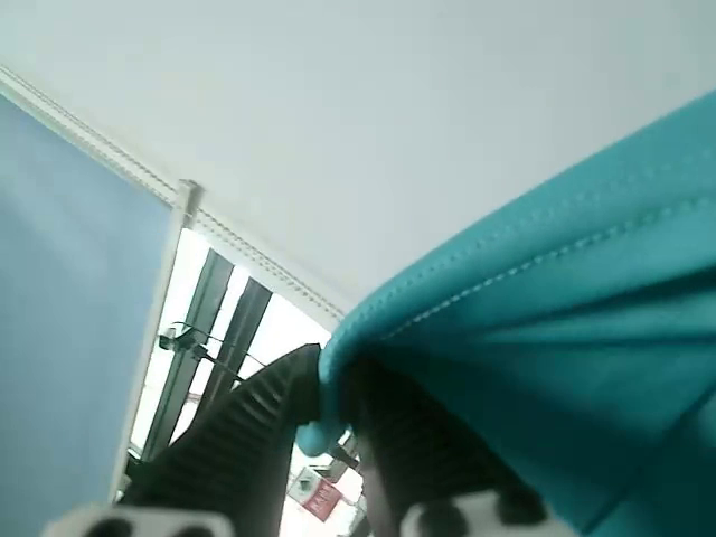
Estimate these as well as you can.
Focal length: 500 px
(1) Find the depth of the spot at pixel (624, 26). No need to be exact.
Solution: I'd estimate 51cm.
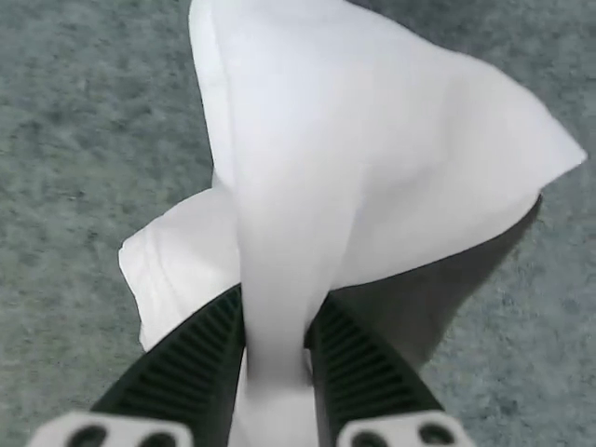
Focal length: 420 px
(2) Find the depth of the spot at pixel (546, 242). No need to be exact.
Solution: I'd estimate 29cm.
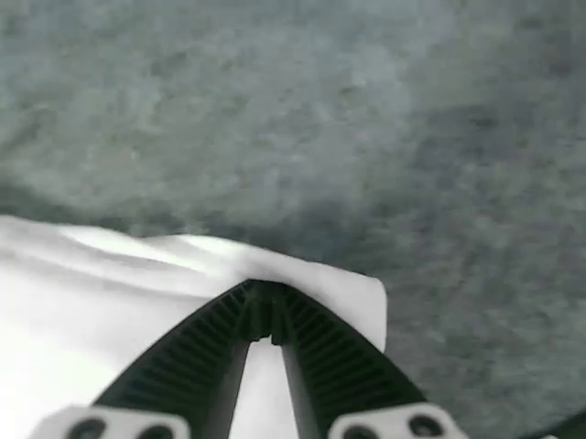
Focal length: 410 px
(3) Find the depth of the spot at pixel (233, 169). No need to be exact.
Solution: I'd estimate 11cm.
